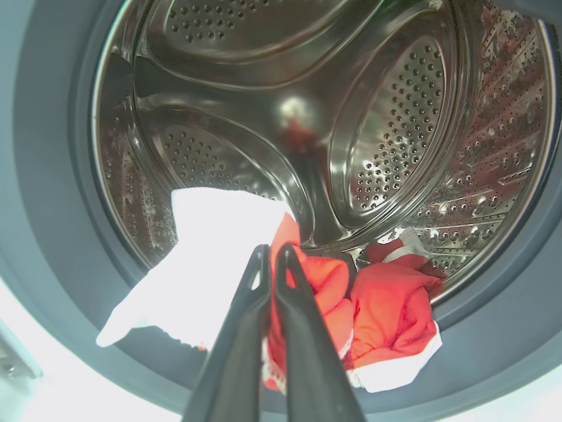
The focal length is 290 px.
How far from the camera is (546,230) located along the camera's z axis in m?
0.177

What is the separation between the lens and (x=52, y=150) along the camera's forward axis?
0.424ft

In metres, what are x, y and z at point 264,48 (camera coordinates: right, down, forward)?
(-0.022, -0.220, 0.377)

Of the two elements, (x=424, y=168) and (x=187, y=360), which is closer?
(x=187, y=360)

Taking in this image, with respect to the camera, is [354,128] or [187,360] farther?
[354,128]

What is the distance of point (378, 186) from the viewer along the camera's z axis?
49.0cm

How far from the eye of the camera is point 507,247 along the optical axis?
0.686ft

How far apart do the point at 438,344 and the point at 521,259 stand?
0.086 metres

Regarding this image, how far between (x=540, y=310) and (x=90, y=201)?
285 mm

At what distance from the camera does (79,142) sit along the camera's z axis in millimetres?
154

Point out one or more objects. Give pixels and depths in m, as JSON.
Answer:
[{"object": "clothes", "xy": [389, 305], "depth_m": 0.232}]

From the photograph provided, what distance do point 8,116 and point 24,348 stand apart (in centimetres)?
14.5

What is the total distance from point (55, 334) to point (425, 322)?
24.7cm

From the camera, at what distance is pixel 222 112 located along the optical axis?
1.357 ft

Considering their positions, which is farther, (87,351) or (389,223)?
(389,223)

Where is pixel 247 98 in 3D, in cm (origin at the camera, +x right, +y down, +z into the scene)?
(-4.8, -16.5, 41.0)

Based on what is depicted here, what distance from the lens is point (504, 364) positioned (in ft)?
0.603

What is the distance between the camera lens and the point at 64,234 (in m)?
0.146
